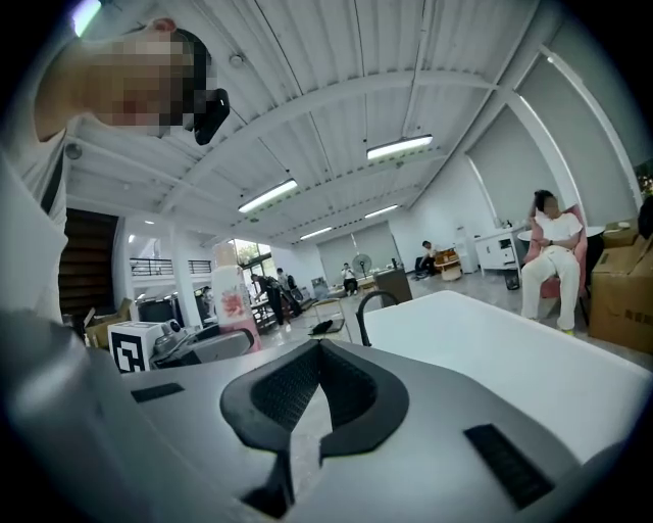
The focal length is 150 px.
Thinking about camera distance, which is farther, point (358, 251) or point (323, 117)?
point (358, 251)

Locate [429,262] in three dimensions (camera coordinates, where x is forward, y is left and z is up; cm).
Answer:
(442.4, -333.1, -3.0)

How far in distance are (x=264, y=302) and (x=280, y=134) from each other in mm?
3441

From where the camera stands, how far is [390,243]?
4.924m

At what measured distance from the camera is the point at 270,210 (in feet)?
11.111

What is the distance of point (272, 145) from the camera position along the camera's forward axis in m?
1.808

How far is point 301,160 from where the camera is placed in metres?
2.299

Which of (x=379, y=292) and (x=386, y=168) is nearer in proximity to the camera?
(x=379, y=292)

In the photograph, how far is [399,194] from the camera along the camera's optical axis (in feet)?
14.495

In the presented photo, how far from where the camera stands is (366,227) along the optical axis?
500.5 centimetres

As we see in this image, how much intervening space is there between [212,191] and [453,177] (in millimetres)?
5148

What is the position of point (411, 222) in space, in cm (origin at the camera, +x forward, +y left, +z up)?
(506.1, -310.8, 140.7)

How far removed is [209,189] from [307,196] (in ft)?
6.343

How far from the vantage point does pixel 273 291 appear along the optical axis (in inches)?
146.94

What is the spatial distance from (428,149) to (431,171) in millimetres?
999

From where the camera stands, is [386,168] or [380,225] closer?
[386,168]

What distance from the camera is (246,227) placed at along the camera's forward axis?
12.824ft
